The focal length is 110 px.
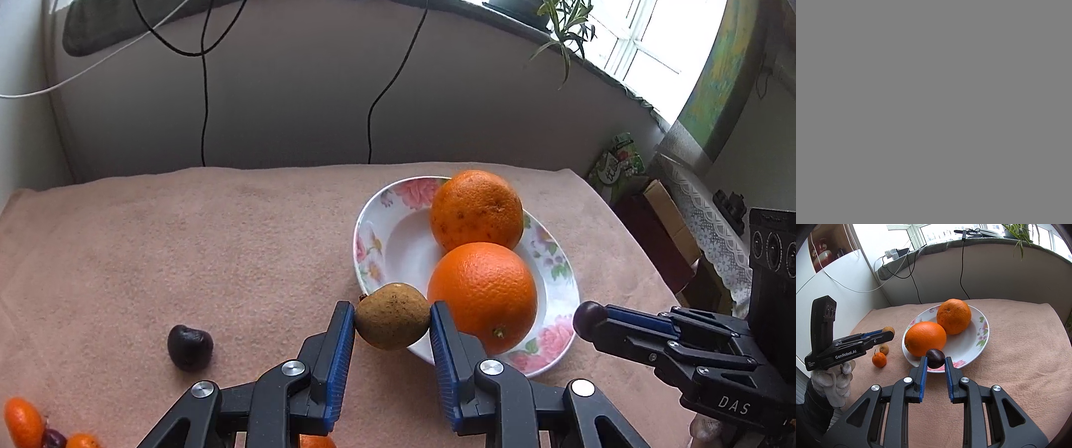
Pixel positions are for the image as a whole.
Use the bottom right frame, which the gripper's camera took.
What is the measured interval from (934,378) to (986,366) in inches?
3.62

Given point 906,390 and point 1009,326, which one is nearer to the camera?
point 906,390

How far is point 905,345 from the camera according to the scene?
17.6cm

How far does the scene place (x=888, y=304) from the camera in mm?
658

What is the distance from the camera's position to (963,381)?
0.075 m

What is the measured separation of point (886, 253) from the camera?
39.6 cm

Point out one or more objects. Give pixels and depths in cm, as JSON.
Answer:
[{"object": "floral plate", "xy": [970, 345], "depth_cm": 18.5}, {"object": "dark plum", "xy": [935, 358], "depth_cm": 11.9}]

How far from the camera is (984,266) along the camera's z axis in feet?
1.031

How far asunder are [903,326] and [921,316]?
0.268ft

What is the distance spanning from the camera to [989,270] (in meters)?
0.318

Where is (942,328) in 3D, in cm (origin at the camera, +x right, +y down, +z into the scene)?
(1.5, -0.7, 19.0)

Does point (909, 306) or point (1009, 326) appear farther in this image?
point (909, 306)

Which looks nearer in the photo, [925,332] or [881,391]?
[881,391]

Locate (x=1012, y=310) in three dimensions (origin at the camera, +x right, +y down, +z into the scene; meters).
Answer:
(0.207, -0.060, 0.222)

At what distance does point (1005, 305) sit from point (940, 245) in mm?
323

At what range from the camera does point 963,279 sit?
0.381 metres

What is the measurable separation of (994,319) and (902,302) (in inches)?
20.84

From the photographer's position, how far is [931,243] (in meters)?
0.887
